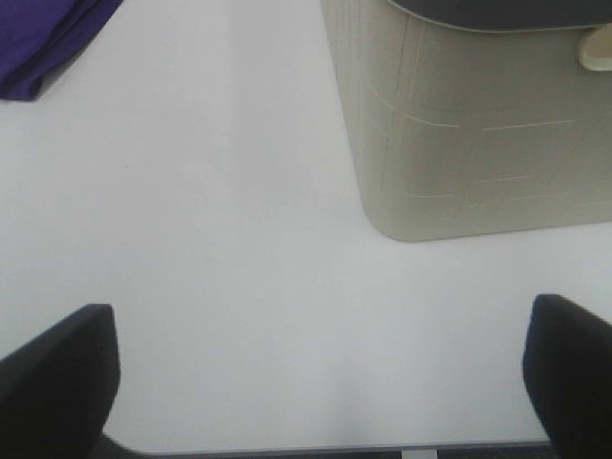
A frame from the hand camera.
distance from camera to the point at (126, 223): 15.3 inches.
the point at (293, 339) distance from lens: 13.8 inches.
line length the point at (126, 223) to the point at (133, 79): 5.4 inches.
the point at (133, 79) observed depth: 18.0 inches.
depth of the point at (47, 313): 14.1 inches.
